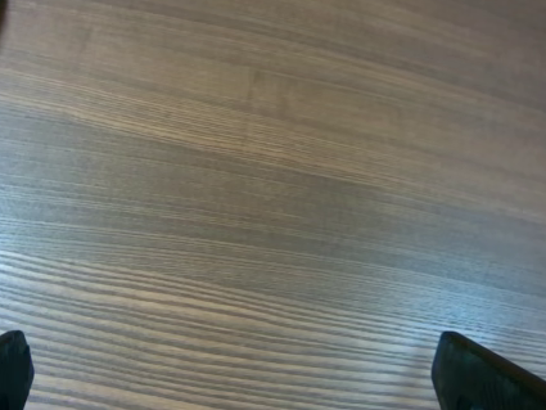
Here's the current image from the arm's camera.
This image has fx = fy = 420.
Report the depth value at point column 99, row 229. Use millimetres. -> 329 millimetres
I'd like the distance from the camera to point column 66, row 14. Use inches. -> 14.8 inches
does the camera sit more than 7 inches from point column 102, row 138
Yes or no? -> yes
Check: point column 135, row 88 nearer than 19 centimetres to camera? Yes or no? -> no
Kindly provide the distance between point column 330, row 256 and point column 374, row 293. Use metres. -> 0.053 metres
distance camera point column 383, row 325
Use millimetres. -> 384 millimetres
